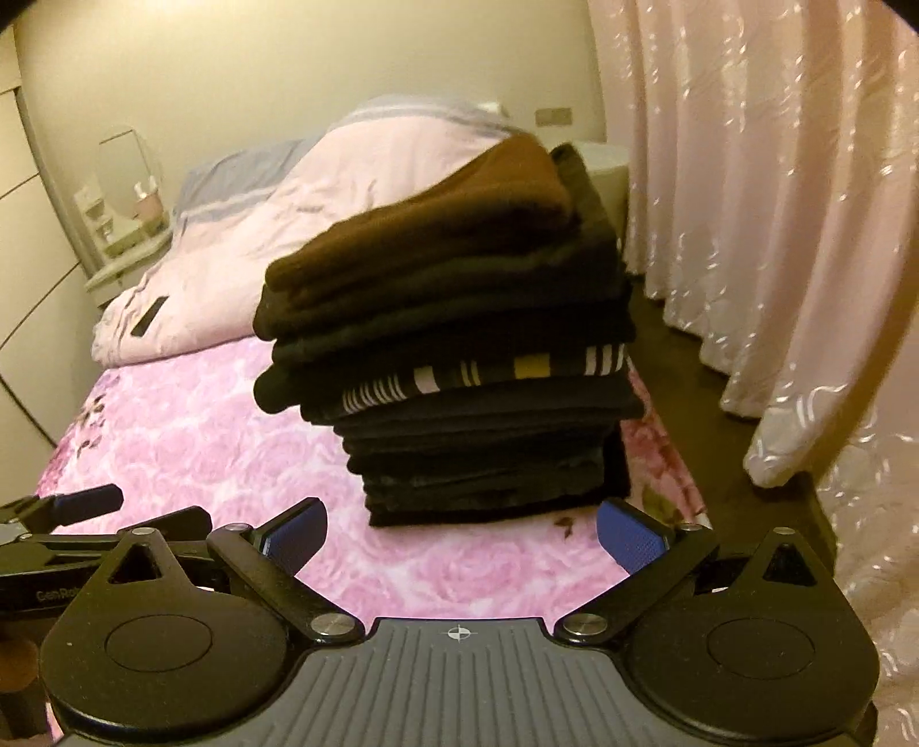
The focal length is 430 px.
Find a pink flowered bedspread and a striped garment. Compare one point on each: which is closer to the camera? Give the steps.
Pink flowered bedspread: pixel (177, 431), depth ≈ 78.2 cm
Striped garment: pixel (598, 361), depth ≈ 34.9 cm
Comparison: 34.9 < 78.2
Closer to the camera: striped garment
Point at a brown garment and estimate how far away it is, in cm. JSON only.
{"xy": [509, 190], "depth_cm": 27.1}
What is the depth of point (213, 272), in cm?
103.2
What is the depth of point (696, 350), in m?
1.299
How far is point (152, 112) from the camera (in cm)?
134.4
